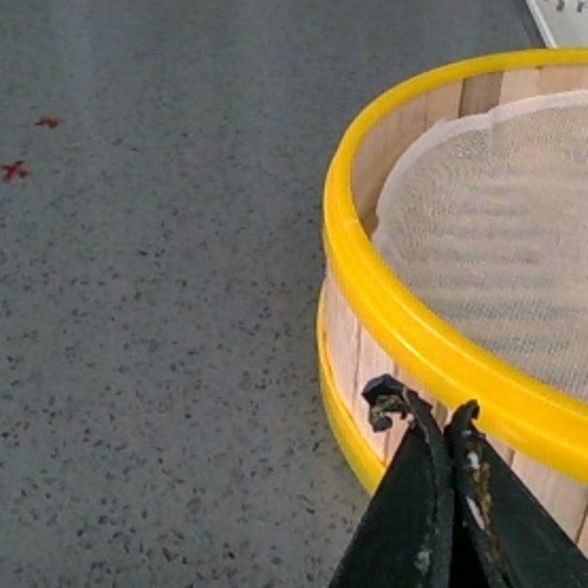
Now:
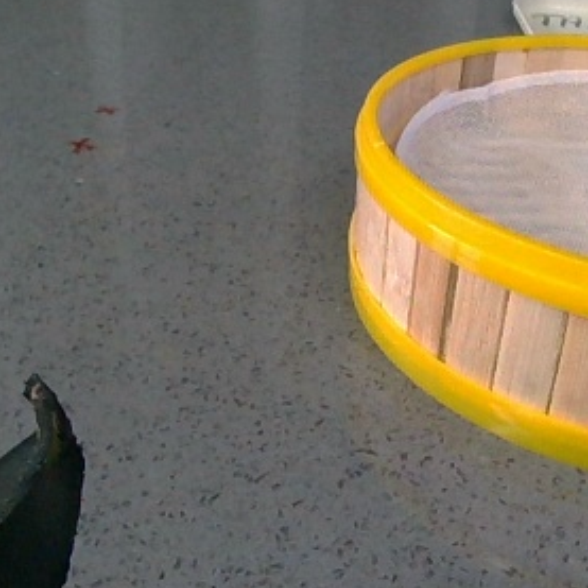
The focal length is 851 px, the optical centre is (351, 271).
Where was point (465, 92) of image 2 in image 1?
[465, 120]
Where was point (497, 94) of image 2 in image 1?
[504, 120]
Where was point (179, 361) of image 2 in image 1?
[98, 489]
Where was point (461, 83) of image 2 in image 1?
[461, 109]
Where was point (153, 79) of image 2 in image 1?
[109, 80]
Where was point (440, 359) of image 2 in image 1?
hidden
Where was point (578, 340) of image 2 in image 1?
out of view
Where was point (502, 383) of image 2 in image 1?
hidden
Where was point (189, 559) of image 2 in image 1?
out of view
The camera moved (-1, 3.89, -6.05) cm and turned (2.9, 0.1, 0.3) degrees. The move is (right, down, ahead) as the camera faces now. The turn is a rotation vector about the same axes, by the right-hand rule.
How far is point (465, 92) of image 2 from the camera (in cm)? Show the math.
Same point in image 1: (465, 120)
Lens distortion: small
With the camera's turn undone = (465, 120) rotated by (-2.9, -0.1, -0.3) degrees = (462, 164)
Parallax in y = 164 - 92 = 72 px
Pixels from centre = 164 - 271 = -107 px
Depth = (focal length · move down - pixels from centre · move ahead) / parallax = (851 · 3.89 - (-107) · (-6.05)) / 72 = (3310.39 - 647.35) / 72 = 2663.04 / 72 = 37.0 cm
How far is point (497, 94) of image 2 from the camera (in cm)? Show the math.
Same point in image 1: (504, 120)
Lens distortion: small
With the camera's turn undone = (504, 120) rotated by (-2.9, -0.1, -0.3) degrees = (501, 163)
Parallax in y = 163 - 94 = 69 px
Pixels from centre = 163 - 271 = -108 px
Depth = (focal length · move down - pixels from centre · move ahead) / parallax = (851 · 3.89 - (-108) · (-6.05)) / 69 = (3310.39 - 653.4) / 69 = 2656.99 / 69 = 38.5 cm
